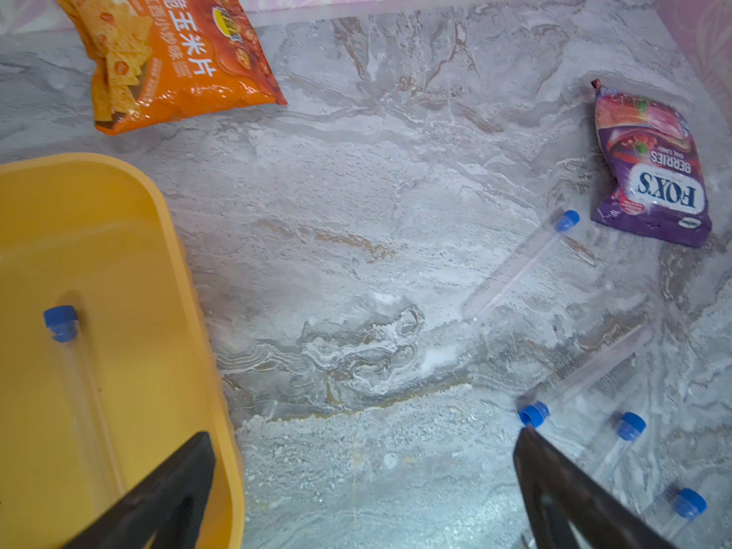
| camera range to the yellow tray seen at (25,213) | 19.7 centimetres. |
| the spot at pixel (187,530) depth value | 8.3 centimetres. |
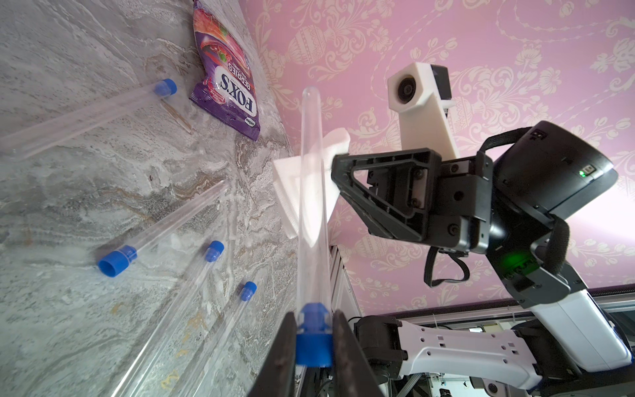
| camera range to the tube seen at (311,192) | 12.2 centimetres. |
| the spot at pixel (72,168) depth value | 16.3 centimetres. |
